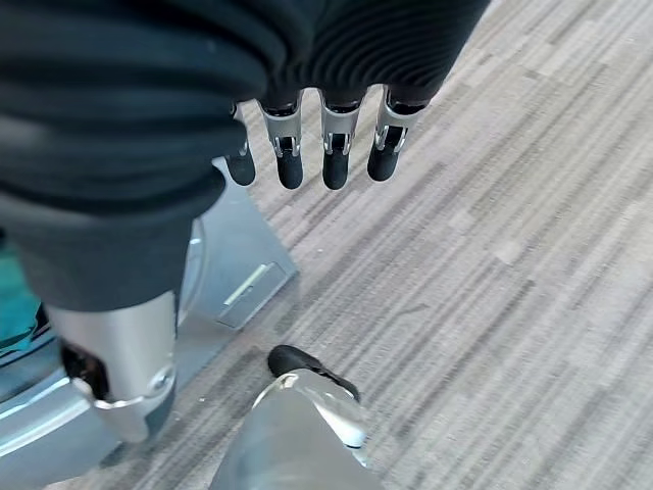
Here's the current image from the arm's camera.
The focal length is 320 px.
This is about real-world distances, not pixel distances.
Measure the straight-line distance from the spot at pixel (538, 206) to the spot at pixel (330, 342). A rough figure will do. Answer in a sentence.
The Euclidean distance from the spot at pixel (538, 206) to the spot at pixel (330, 342) measures 51 centimetres.
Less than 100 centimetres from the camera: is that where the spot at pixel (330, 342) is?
Yes
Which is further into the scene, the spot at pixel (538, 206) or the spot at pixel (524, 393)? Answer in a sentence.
Between the spot at pixel (538, 206) and the spot at pixel (524, 393), the more distant from the lens is the spot at pixel (538, 206).
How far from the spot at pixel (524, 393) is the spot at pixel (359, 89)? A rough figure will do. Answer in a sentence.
A string stretched from the spot at pixel (359, 89) to the spot at pixel (524, 393) would measure 66 centimetres.
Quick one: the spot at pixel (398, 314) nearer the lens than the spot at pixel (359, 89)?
No
